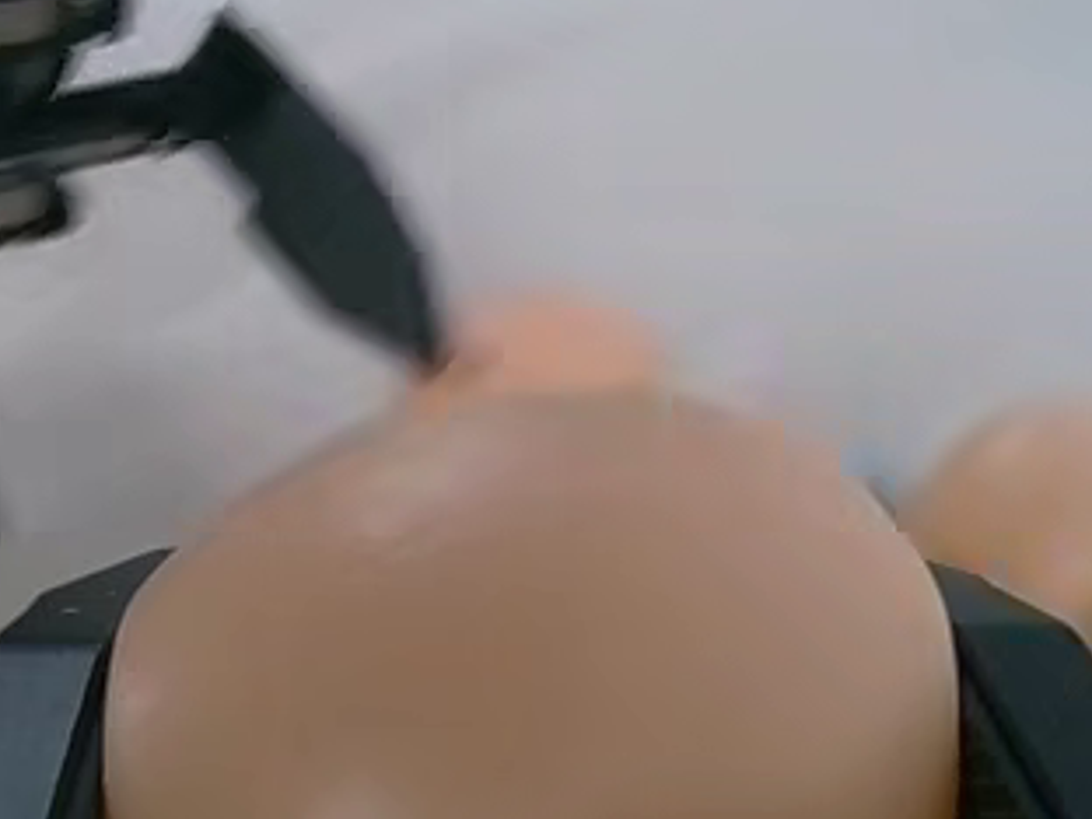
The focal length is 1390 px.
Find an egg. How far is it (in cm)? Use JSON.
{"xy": [537, 740], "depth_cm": 6.5}
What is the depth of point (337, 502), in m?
0.076
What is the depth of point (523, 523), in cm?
7.2
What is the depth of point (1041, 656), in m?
0.077
